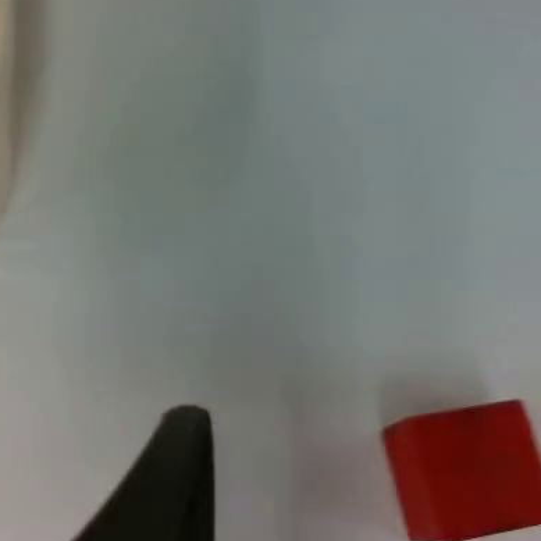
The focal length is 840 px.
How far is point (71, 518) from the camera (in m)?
0.36
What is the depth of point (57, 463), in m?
0.36
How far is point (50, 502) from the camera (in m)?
0.36
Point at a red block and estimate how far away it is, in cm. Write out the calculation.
Pixel: (466, 466)
Edge pixels: (396, 487), (539, 457)
Apparent span = √((539 - 396)² + (487 - 457)²) = 146 px
Real span ≈ 6.3 cm
Depth = focal length × real span / apparent span = 840 × 6.3 / 146 = 36.2 cm
